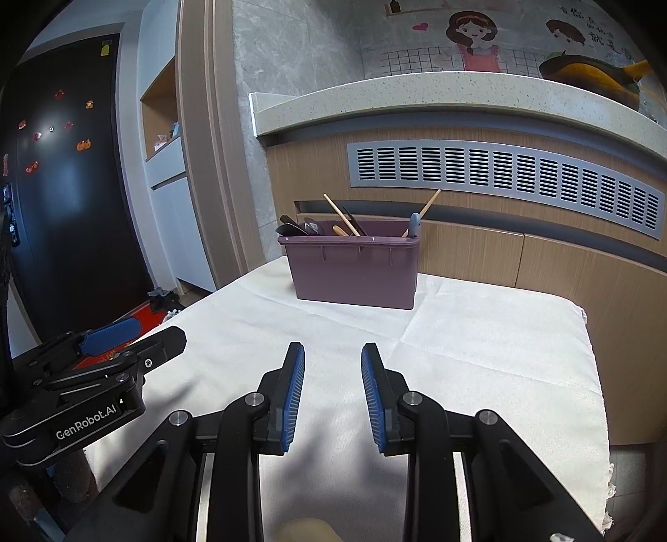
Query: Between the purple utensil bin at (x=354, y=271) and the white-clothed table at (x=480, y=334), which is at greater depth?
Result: The purple utensil bin
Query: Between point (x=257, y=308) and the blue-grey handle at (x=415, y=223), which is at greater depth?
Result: Point (x=257, y=308)
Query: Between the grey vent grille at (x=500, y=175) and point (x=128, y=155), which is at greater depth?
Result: Point (x=128, y=155)
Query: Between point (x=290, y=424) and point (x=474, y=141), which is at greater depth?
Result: Point (x=474, y=141)
